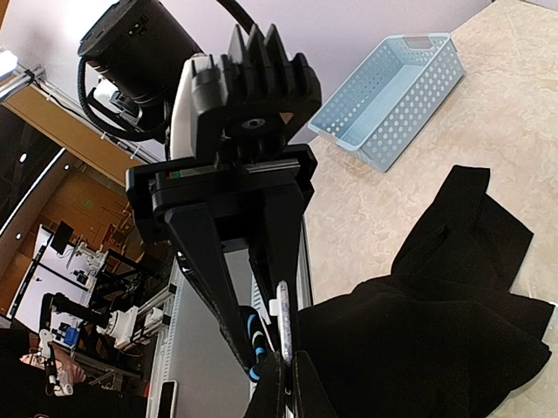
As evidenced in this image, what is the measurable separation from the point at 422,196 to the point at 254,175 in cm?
34.1

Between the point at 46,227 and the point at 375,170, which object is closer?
the point at 375,170

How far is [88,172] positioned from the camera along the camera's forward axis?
451.9 centimetres

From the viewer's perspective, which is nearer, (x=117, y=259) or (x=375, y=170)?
(x=375, y=170)

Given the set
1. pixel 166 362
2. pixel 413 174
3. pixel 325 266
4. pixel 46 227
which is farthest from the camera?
pixel 46 227

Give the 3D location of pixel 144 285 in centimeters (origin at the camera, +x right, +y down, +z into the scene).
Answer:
(-173.4, 95.5, 341.2)

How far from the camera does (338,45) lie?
0.619 meters

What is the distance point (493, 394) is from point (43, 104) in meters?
1.954

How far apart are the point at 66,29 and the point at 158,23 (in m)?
0.703

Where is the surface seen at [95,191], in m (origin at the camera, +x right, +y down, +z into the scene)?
(-3.296, -0.331, 4.564)

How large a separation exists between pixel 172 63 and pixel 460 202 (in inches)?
14.34

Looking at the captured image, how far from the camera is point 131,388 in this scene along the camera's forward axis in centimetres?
249.7

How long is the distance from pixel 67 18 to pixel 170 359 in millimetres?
917

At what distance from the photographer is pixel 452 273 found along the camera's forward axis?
11.67 inches

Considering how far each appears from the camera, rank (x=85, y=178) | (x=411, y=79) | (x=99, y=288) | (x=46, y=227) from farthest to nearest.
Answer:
(x=85, y=178) → (x=99, y=288) → (x=46, y=227) → (x=411, y=79)

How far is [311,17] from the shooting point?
57.3 centimetres

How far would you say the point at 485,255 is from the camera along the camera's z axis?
10.85 inches

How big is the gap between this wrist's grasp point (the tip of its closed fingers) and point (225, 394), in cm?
48.3

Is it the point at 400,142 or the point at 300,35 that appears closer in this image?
the point at 400,142

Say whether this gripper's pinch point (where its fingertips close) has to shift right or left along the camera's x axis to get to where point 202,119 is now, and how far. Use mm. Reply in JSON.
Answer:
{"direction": "left", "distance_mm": 21}

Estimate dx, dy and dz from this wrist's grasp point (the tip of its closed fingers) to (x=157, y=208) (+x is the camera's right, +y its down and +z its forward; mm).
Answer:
(-56, -53, 31)

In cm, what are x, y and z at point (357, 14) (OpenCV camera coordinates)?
(17.4, -44.8, 56.5)

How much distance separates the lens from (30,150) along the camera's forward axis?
362.4 centimetres

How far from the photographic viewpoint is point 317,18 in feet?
1.880

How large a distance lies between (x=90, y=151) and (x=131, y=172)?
1.632 meters

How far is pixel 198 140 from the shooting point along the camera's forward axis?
0.083 meters

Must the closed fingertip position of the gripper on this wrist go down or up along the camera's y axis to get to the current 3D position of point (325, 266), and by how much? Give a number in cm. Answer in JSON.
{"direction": "down", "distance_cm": 4.1}
